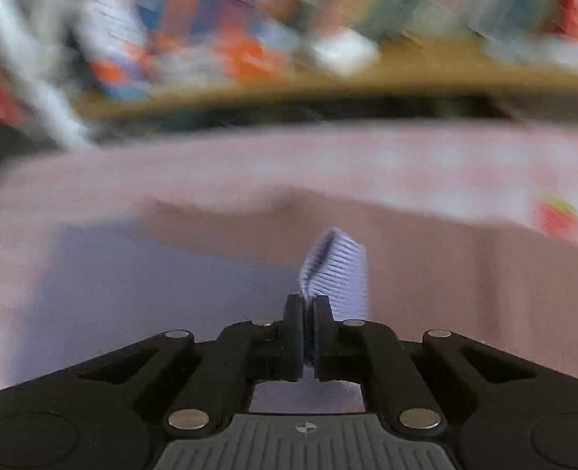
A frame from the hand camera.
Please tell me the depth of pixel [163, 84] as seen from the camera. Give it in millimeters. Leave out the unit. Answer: 408
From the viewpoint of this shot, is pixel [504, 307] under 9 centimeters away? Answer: no
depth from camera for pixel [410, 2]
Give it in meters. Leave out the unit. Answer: 0.323
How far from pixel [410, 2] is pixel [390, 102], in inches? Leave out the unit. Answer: 4.2
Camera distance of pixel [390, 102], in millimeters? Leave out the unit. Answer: 373
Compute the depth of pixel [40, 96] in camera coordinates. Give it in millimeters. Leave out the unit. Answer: 422
